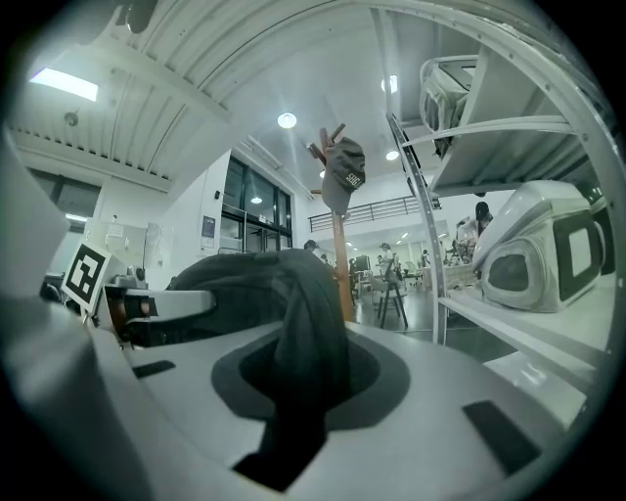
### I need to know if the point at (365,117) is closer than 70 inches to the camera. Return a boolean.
false

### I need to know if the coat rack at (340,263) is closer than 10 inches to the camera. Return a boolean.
false

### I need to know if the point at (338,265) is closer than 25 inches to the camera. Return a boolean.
true

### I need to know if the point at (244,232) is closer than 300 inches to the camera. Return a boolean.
true

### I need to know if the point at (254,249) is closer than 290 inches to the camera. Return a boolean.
true

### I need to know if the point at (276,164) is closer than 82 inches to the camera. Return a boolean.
false

